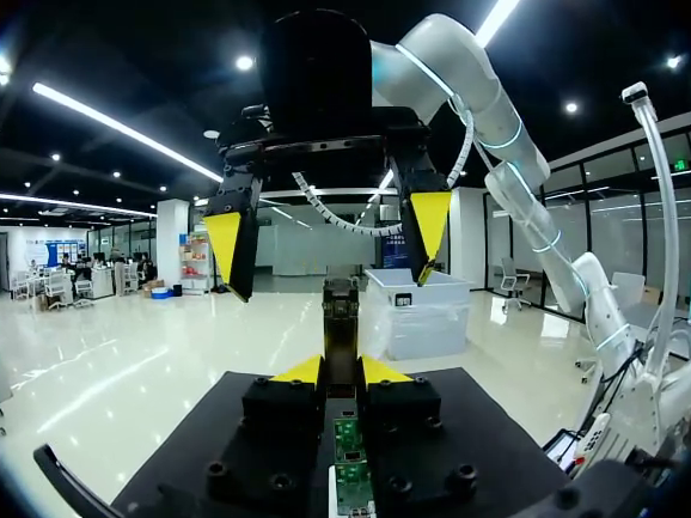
In camera coordinates, the spot at [317, 253] has a depth of 5.83 m.
The spot at [505, 262] is farther from the camera than the spot at [385, 311] by 1.57 m.
Looking through the camera, the spot at [239, 392] is about 0.52 m away.
Measured from the camera, the farther of the spot at [446, 315] and the spot at [381, 278] is the spot at [381, 278].
The spot at [267, 276] appears at a camera distance of 5.67 m.
The actual distance between the spot at [385, 311] and the spot at [505, 262] is close to 3.03 m.
The straight-line distance between the spot at [381, 278] and the spot at [267, 276] is 3.45 m.
Taking depth into account, the spot at [317, 253] and the spot at [239, 392] are 5.34 m apart.
